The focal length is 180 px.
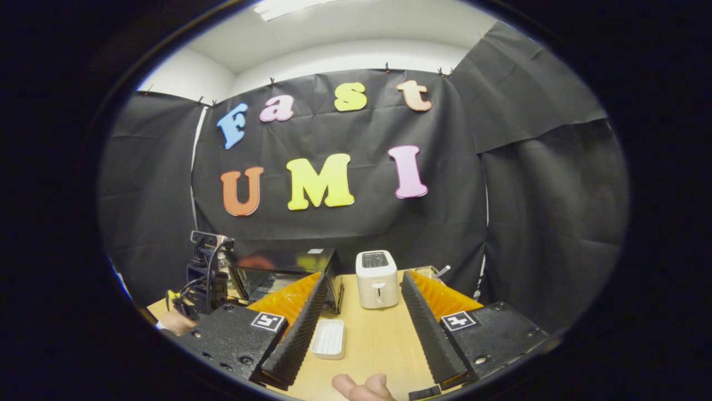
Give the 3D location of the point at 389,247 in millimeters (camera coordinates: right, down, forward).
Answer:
(157, 245, 873)

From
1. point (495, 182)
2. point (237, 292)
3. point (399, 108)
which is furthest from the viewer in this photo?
point (399, 108)

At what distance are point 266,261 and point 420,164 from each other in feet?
2.710

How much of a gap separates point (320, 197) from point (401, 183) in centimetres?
41.5

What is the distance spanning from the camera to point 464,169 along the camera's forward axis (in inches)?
32.36

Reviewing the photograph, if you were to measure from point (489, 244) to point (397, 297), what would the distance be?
0.650 m

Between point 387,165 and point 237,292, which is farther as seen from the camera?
point 387,165

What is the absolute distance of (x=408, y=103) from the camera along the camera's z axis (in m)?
0.849

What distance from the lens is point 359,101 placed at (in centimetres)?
87.5

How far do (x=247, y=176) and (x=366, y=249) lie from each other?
0.807 meters

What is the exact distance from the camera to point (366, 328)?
37.1cm

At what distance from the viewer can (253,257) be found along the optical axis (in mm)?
529

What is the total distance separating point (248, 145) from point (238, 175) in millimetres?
209

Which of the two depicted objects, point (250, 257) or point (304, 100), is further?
point (304, 100)

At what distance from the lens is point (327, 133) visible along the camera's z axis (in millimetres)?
897

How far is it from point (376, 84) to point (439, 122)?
0.465 meters

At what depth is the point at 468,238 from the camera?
82.4 cm

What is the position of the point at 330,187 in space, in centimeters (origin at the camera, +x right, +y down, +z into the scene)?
(-13.8, -9.3, 89.7)

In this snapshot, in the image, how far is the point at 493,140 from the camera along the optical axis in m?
0.628

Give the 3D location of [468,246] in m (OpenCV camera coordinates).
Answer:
(0.609, 0.263, 0.824)

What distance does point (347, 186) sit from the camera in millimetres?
890

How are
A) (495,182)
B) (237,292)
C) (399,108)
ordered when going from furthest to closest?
(399,108) → (495,182) → (237,292)
